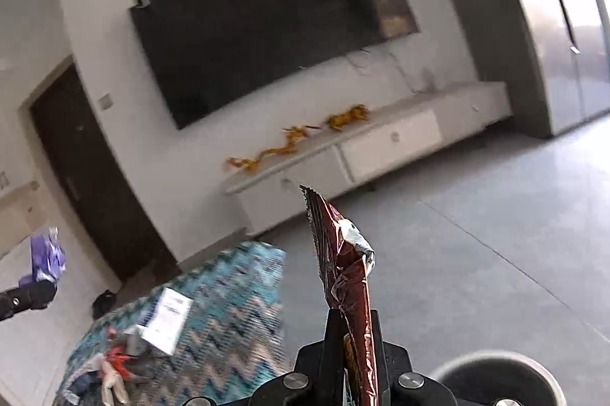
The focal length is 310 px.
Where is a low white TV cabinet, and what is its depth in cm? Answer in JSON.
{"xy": [372, 148], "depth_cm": 161.2}
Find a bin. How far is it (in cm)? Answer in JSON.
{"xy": [504, 381], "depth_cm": 44.4}
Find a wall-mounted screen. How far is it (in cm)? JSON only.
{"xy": [270, 27], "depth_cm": 138.7}
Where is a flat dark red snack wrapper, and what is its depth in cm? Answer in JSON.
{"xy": [354, 280], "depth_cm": 10.0}
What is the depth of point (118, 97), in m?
1.320
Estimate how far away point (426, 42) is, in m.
1.693
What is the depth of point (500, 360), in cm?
43.4
